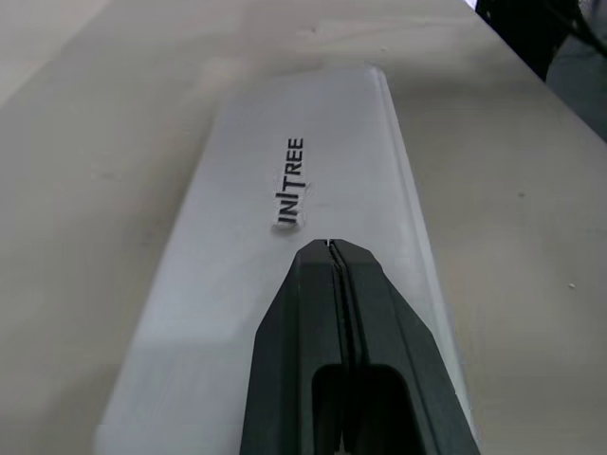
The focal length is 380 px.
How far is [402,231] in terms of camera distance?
0.357ft

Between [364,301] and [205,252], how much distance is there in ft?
0.20

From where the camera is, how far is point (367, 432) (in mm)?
63

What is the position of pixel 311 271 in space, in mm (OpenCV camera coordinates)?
(2, 8, 73)

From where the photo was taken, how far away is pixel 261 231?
11.2 centimetres

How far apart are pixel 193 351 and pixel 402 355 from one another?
5.4cm

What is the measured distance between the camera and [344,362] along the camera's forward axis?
0.197ft

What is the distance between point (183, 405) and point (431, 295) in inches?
2.71

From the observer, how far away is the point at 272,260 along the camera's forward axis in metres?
0.10

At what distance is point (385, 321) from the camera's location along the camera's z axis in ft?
0.21

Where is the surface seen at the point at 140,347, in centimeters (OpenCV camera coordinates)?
(-4.3, 3.1, 9.8)

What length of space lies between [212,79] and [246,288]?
0.21m

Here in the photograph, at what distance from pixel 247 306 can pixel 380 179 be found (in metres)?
0.06

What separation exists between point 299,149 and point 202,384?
0.08 metres

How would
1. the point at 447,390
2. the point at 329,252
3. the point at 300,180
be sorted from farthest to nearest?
the point at 300,180 → the point at 329,252 → the point at 447,390

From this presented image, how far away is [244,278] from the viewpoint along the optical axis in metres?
0.10

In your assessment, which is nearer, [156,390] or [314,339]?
[314,339]

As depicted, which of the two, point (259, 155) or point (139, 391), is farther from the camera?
point (259, 155)

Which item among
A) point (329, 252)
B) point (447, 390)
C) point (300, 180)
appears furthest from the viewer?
point (300, 180)

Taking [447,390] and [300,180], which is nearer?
[447,390]

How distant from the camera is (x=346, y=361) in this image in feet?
0.20

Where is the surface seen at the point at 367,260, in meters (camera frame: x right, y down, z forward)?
(0.013, 0.006, 0.077)

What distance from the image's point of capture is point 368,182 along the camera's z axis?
0.12 m
